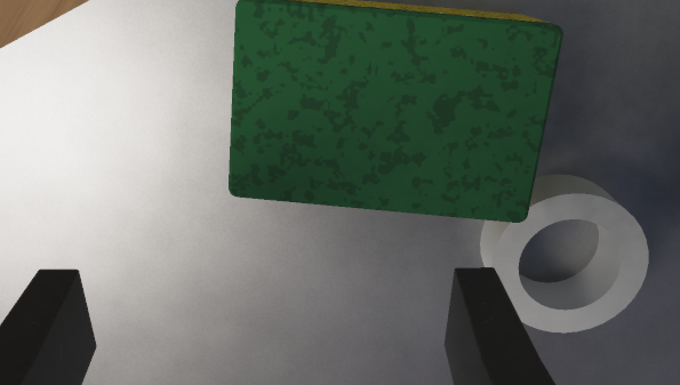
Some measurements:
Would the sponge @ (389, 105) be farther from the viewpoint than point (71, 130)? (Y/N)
N
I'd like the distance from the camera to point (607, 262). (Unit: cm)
22.0 centimeters
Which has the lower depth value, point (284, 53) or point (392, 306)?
point (284, 53)
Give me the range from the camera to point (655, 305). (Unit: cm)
23.7 centimeters
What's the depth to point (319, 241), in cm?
23.0 centimeters
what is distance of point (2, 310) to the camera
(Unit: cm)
24.1 centimeters
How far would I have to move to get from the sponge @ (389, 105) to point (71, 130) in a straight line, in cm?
11.2 centimeters
